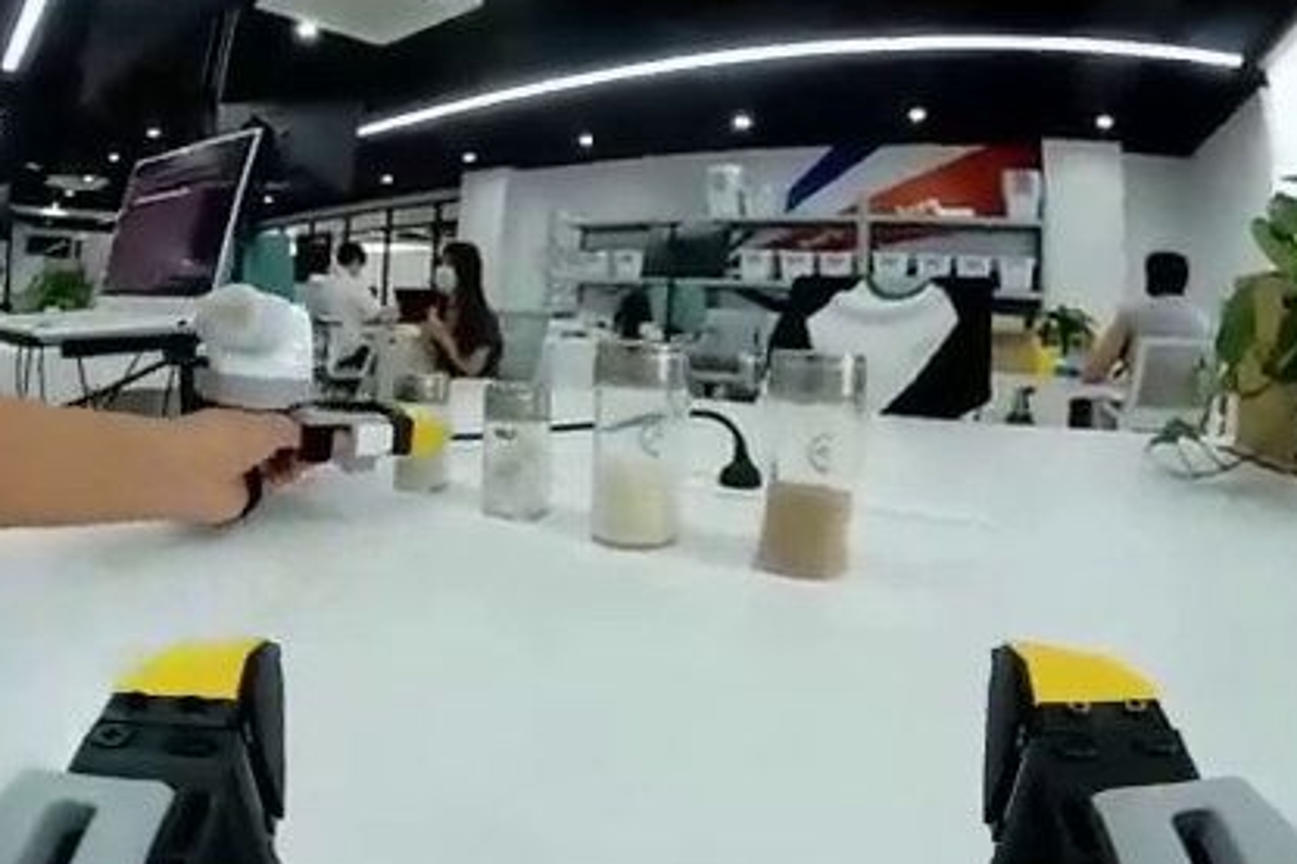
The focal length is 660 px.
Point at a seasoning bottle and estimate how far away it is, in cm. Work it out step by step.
Position in the image: (818, 413)
Opposite edges: (770, 463), (860, 468)
Size in pixels = √((860 − 770)² + (468 − 463)²) = 90 px
Actual size ≈ 4.9 cm
Distance = focal length × actual size ÷ size in pixels = 660 × 4.9 ÷ 90 = 35.9 cm
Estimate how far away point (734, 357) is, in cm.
449.7
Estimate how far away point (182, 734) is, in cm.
6.8
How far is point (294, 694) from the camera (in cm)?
18.9
